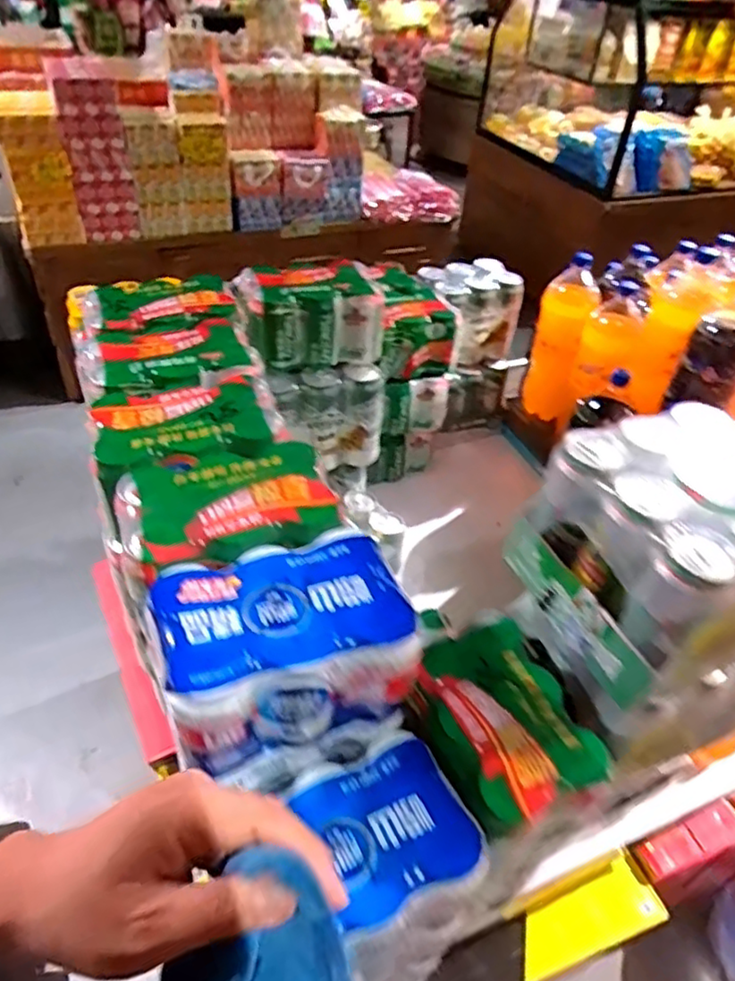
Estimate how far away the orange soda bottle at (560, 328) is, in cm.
134.5
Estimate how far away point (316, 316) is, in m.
0.92
